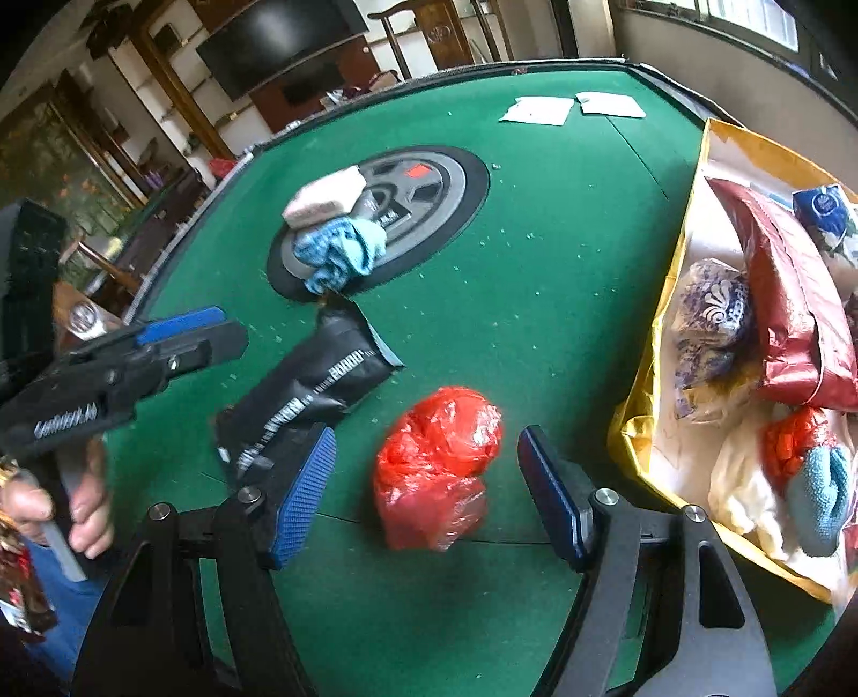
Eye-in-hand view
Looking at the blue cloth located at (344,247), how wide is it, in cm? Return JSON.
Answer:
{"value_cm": 6.1}
